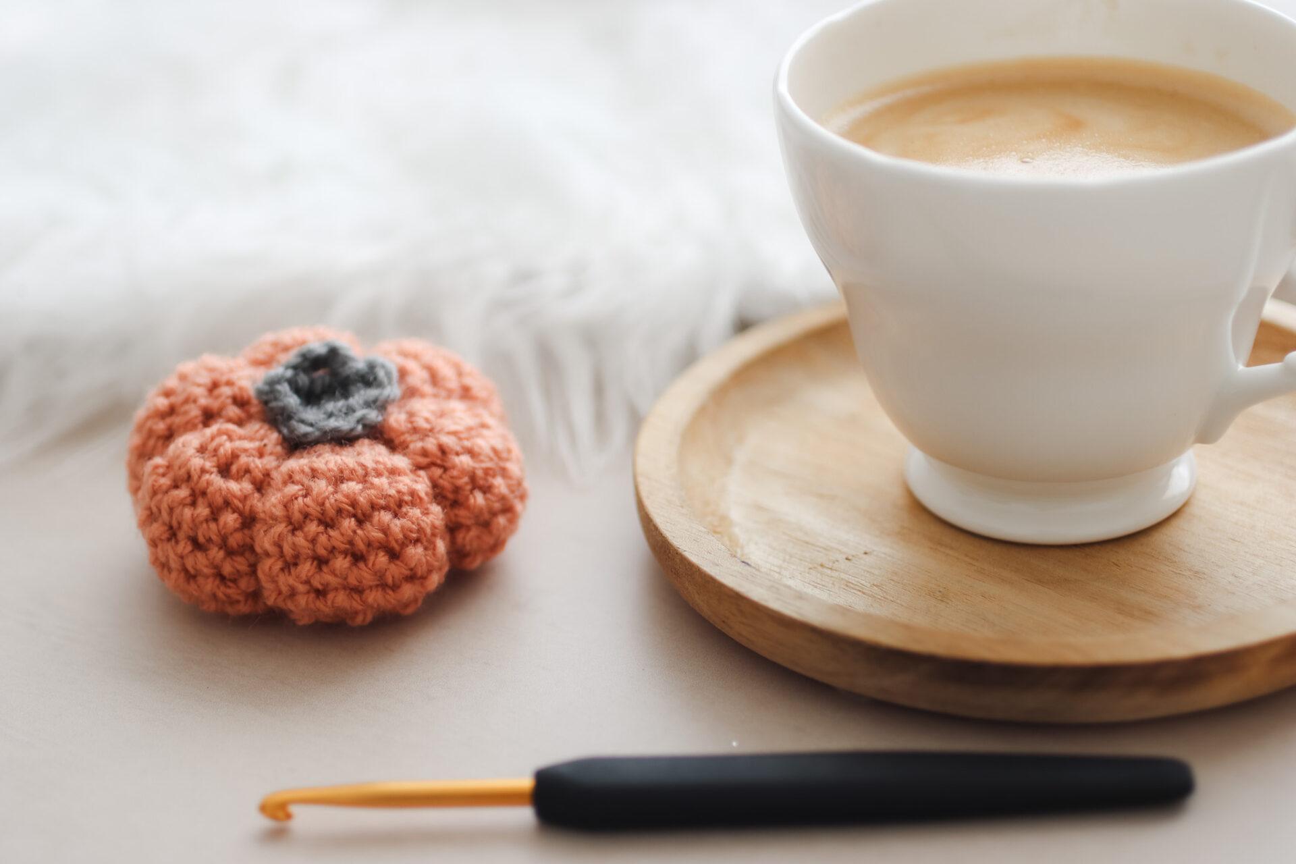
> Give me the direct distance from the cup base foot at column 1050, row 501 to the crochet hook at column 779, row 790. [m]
I get 0.081 metres.
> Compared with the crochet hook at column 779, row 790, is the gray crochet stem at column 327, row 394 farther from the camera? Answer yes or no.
Yes
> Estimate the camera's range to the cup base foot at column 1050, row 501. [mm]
Roughly 349 millimetres from the viewpoint.
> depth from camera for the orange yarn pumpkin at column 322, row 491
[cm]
33.4 centimetres, roughly.
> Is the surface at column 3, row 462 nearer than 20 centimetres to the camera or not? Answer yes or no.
No
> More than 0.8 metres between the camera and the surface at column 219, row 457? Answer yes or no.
No
